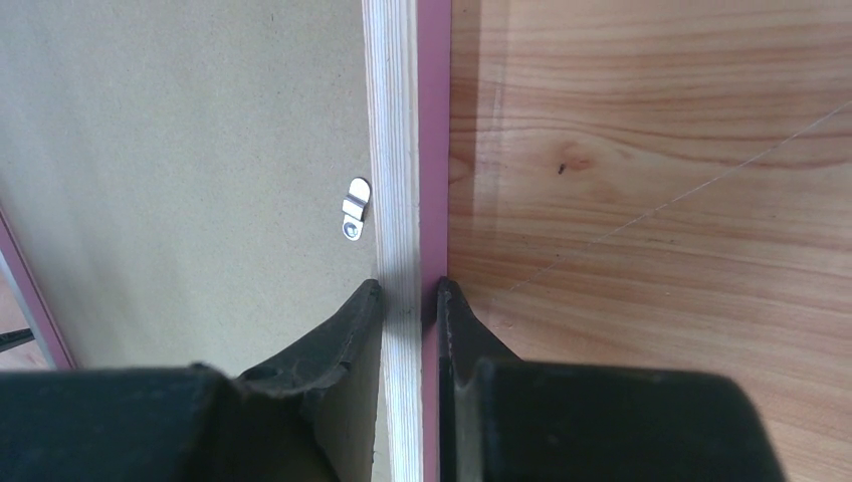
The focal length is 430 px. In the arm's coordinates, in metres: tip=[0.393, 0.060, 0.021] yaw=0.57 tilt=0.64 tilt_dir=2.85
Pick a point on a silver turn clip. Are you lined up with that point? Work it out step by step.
Silver turn clip: pixel (355, 209)
Spot straight below the gripper: (414, 280)
Offset right in the image ≈ -0.021 m
Offset up in the image ≈ 0.025 m
Image right, in the arm's axes = (cos(yaw), sin(yaw)) = (cos(0.57), sin(0.57)) = (0.842, 0.540)
Image up, in the arm's axes = (-sin(yaw), cos(yaw)) = (-0.540, 0.842)
Move = offset right × image right + offset up × image up = -0.021 × (0.842, 0.540) + 0.025 × (-0.540, 0.842) = (-0.031, 0.010) m
Goal = tip + move = (0.393, 0.060) + (-0.031, 0.010) = (0.362, 0.070) m
Distance to move = √((-0.031)² + 0.010²) = 0.033 m
Lined up (within 0.02 m)? 0.033 ≥ 0.02, so no
